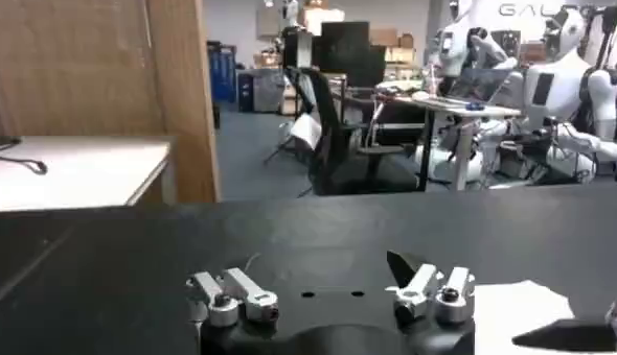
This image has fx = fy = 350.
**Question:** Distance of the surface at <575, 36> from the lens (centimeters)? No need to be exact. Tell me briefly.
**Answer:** The depth is 172 cm.

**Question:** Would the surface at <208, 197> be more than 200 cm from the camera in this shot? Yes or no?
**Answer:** No

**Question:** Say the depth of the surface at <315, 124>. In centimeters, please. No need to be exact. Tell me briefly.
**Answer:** Roughly 390 cm.

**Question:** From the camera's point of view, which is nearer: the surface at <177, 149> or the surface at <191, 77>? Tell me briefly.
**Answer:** The surface at <191, 77>.

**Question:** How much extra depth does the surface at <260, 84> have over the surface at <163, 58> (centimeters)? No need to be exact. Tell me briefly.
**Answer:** 515 cm more distance.

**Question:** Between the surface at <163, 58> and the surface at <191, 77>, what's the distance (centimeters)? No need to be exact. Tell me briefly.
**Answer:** Estimated: 21 cm.

